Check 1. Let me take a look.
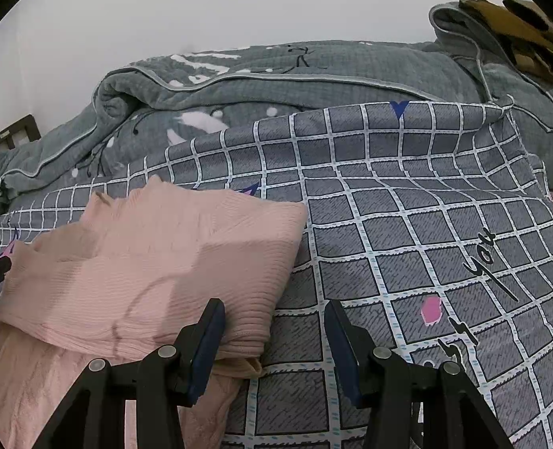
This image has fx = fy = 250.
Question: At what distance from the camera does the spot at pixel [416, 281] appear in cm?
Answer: 14.2

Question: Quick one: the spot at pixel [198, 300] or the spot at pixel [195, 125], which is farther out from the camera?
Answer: spot at pixel [195, 125]

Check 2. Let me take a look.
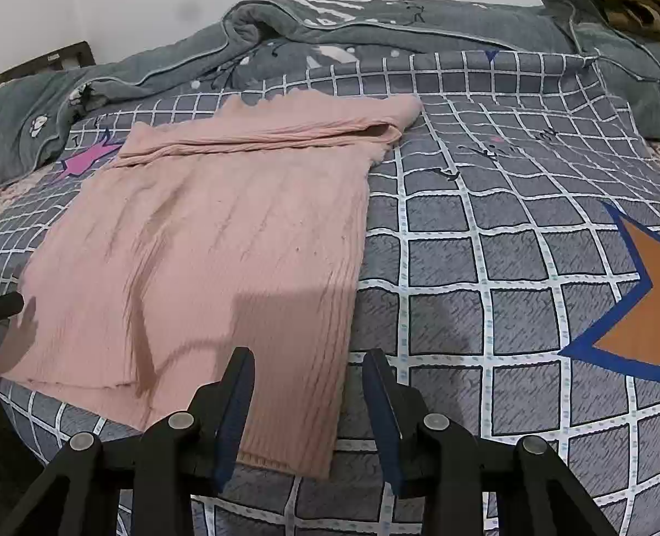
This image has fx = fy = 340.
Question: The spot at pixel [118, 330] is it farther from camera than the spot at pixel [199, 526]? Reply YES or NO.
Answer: YES.

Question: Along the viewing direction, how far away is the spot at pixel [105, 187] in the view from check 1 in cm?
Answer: 31.7

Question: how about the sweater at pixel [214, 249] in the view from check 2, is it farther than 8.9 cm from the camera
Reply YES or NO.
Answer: YES.

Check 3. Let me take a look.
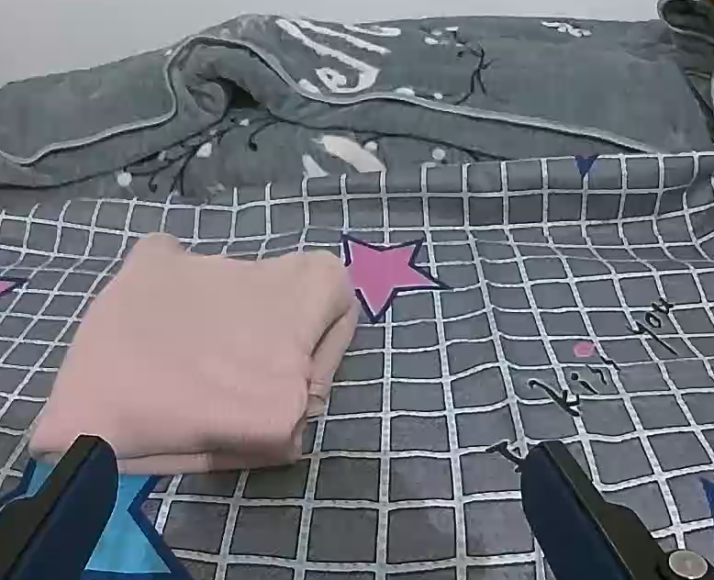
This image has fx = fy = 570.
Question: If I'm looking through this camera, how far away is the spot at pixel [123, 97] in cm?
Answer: 66.1

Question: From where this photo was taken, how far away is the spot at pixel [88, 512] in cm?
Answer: 9.3

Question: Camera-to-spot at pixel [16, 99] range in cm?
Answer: 70.1

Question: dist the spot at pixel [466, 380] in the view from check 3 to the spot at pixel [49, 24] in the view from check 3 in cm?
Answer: 107.8

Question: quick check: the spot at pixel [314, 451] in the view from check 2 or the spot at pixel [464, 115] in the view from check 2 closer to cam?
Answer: spot at pixel [314, 451] in the view from check 2

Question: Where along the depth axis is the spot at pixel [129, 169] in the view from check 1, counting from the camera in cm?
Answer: 32.0

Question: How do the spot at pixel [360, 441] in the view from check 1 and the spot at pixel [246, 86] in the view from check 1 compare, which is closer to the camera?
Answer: spot at pixel [360, 441] in the view from check 1

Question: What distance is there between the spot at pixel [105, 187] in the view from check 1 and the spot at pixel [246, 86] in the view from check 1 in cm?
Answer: 26.2

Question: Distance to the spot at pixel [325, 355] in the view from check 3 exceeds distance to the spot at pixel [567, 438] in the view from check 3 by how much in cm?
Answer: 7.9

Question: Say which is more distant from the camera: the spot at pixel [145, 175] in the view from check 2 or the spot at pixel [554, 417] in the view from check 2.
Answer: spot at pixel [145, 175] in the view from check 2

